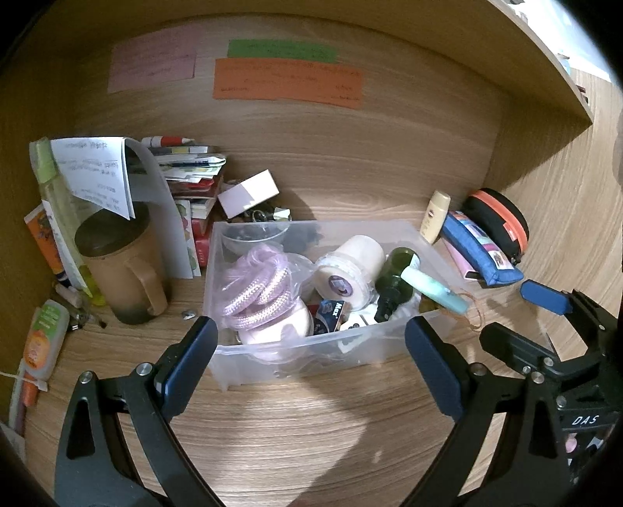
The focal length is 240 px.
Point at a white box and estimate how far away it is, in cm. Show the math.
Position in the image: (249, 192)
Opposite edges: (222, 207), (274, 180)
Size in the image = sqrt((274 - 222)^2 + (207 - 180)^2) = 59 px
Physical size ≈ 7.2 cm
Depth = focal length * physical size / size in the image = 240 * 7.2 / 59 = 29.3 cm
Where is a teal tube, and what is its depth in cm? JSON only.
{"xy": [432, 288], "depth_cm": 19.3}
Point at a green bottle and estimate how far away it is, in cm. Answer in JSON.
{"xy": [395, 277], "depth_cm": 22.7}
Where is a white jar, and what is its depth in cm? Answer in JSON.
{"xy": [346, 265], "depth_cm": 21.9}
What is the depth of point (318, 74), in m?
0.262
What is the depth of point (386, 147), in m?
0.345
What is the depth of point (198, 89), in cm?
24.3
